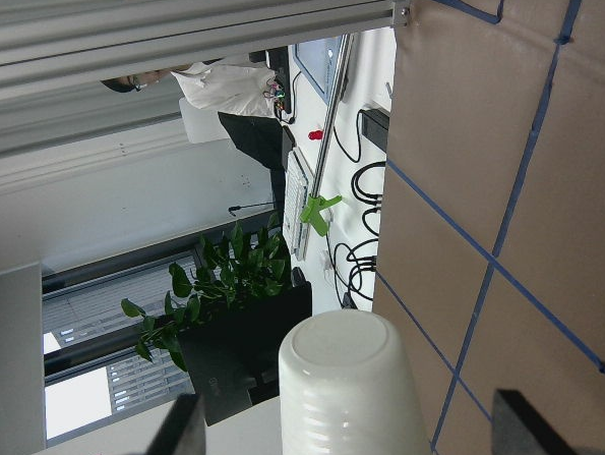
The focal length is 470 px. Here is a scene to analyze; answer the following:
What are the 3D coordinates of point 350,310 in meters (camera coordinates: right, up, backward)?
(0.029, -0.050, -0.285)

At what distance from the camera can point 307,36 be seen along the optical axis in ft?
1.668

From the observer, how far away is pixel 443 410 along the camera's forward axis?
77.7 cm

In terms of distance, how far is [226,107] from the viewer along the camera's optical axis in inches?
65.02

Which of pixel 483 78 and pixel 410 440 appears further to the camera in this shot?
pixel 483 78

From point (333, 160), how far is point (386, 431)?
3.101ft

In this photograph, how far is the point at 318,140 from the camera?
1136mm

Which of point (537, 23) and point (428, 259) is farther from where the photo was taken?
point (428, 259)

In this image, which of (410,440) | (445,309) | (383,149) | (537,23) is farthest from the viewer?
(383,149)

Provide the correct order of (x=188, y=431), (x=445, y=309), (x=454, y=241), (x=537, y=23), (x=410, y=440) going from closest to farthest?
(x=188, y=431) → (x=410, y=440) → (x=537, y=23) → (x=454, y=241) → (x=445, y=309)

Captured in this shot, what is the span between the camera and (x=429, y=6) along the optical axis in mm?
516

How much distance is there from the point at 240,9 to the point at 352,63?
1.467 ft

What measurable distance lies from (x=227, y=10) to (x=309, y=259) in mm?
1095

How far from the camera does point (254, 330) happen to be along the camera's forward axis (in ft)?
3.526

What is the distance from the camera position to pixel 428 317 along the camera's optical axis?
0.730 metres

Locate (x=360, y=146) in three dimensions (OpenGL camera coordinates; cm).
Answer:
(11.5, 16.1, -93.7)

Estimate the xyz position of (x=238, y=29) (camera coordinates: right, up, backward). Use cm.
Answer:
(-6.4, 19.8, -47.4)

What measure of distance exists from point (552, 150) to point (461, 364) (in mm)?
373

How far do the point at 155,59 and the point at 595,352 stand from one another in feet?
1.658

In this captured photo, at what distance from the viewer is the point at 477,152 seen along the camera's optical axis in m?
0.514

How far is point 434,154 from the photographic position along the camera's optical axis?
0.591 m

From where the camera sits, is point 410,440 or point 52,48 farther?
point 52,48

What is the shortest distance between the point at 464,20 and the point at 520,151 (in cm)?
14.4
